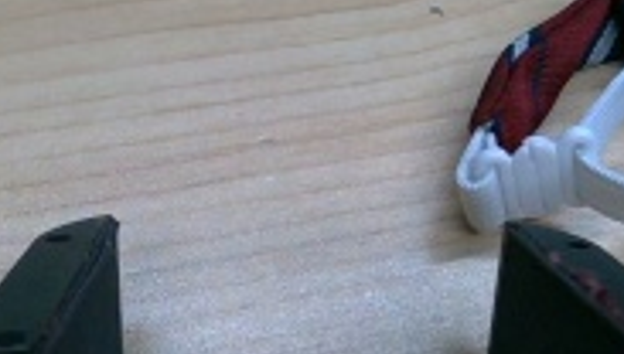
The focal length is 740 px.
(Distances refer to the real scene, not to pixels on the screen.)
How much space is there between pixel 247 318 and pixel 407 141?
44 millimetres

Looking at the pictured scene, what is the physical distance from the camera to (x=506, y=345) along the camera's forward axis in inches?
3.83

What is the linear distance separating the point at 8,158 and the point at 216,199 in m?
0.04

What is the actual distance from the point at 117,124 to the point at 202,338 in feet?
0.14

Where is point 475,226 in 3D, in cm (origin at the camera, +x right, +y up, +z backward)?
(2.6, -0.8, -12.1)

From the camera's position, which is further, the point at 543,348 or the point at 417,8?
the point at 417,8

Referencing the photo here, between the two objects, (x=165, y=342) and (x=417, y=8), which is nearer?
(x=165, y=342)

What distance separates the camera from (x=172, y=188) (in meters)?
0.12

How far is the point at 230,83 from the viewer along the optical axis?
13.6cm

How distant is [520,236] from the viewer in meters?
0.09

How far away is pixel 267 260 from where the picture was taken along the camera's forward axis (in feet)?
0.38

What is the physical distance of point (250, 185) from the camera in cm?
12.4

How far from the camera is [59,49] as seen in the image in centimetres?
13.7

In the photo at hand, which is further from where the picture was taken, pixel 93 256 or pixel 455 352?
pixel 455 352

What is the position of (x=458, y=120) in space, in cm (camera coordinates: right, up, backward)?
(2.6, 1.0, -13.6)

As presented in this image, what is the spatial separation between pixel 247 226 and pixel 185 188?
0.041ft

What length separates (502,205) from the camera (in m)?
0.12

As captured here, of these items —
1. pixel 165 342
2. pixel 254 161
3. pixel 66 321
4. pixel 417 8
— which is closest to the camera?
pixel 66 321

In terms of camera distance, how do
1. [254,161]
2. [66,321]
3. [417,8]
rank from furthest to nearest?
[417,8]
[254,161]
[66,321]

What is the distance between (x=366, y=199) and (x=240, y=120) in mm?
26

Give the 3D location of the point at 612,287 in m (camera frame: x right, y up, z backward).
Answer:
(0.030, -0.012, -0.078)

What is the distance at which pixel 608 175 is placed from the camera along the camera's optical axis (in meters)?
0.11
